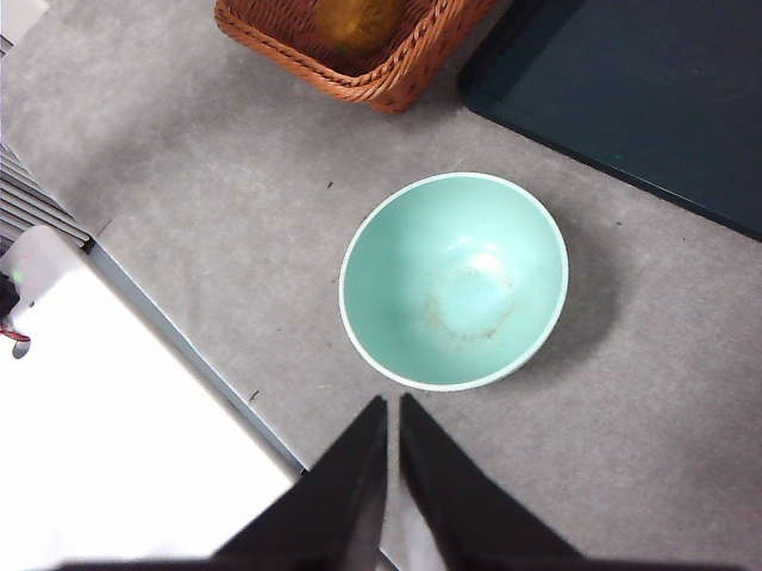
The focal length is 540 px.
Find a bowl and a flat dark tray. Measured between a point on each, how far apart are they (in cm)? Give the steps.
Bowl: pixel (453, 282), depth ≈ 33.1 cm
Flat dark tray: pixel (643, 96), depth ≈ 32.9 cm
Difference across the image ≈ 16.2 cm
Depth difference = 33.1 - 32.9 = 0.2 cm
Total distance = √(difference across the image² + depth difference²) = √(16.2² + 0.2²) = 16.2 cm
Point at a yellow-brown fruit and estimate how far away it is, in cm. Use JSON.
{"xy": [358, 22], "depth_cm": 37.6}
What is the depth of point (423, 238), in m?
0.325
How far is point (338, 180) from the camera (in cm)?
39.3
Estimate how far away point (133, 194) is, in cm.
46.2
